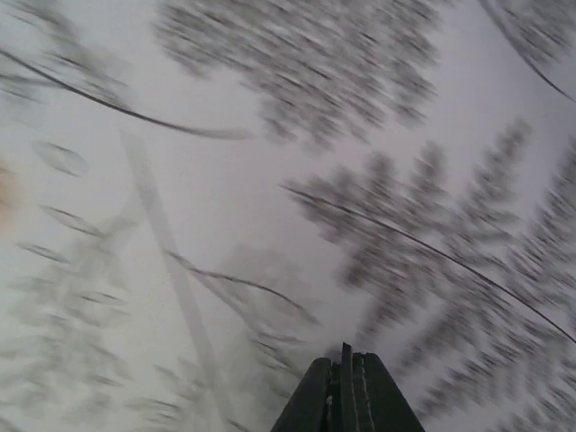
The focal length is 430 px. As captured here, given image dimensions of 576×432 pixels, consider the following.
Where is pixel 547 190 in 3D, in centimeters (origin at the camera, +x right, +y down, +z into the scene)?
(6.0, -0.6, 9.2)

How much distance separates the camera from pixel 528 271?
0.310 feet

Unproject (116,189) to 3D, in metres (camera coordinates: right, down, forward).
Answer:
(-0.033, -0.005, 0.086)

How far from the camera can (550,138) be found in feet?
0.296

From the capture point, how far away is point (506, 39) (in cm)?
8.7

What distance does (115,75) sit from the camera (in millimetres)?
84

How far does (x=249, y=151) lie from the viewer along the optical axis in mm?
87

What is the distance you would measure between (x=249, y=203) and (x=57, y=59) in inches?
1.68

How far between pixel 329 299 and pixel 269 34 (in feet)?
0.182

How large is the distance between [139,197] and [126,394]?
0.137 feet

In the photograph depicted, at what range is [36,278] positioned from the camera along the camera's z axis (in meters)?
0.088

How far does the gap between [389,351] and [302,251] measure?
31mm

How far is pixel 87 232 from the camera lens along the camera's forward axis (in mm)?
87

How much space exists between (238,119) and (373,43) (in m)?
0.031

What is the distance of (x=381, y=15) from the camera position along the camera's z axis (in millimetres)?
85

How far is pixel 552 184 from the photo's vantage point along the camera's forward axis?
0.092 meters

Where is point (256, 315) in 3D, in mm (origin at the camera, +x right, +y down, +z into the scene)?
(-6, 21, 92)

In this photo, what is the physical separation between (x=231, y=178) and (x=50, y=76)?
37 millimetres
